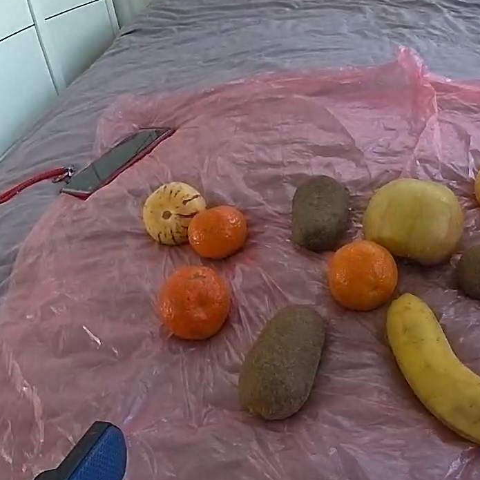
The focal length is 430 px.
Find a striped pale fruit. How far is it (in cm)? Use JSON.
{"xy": [173, 202], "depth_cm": 33.0}
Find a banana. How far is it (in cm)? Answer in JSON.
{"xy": [457, 372], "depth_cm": 21.1}
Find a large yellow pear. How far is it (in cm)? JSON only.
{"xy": [414, 221], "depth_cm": 26.9}
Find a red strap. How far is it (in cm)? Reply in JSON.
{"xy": [30, 182], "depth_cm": 47.4}
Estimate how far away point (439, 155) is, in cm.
35.2
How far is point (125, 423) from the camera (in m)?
0.22
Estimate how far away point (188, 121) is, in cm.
50.1
